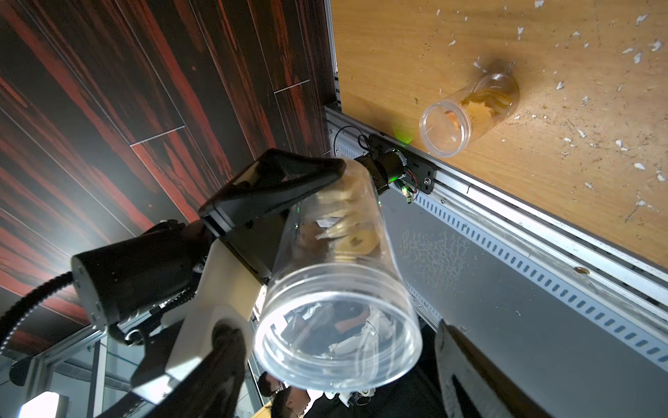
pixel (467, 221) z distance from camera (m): 0.466
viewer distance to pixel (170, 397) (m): 0.064
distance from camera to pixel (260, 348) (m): 0.088
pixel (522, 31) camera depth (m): 0.275
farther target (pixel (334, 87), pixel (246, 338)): pixel (334, 87)
